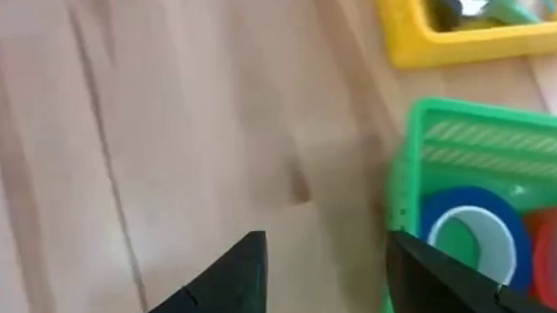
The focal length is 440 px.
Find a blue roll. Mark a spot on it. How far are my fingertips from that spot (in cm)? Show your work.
Where the fingertips would meet: pixel (337, 256), depth ≈ 10.9 cm
Blue roll: pixel (472, 204), depth ≈ 19.2 cm
Forward = object depth − fingertip depth = 19.2 − 10.9 = 8.3 cm
Right of the fingertips ≈ 6.8 cm
Down from the fingertips ≈ -0.8 cm
Distance = √(forward² + right² + down²) = √(8.3² + 6.8² + (-0.8)²) = 10.8 cm
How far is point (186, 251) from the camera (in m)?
0.198
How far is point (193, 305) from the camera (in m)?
0.069
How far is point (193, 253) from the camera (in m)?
0.198
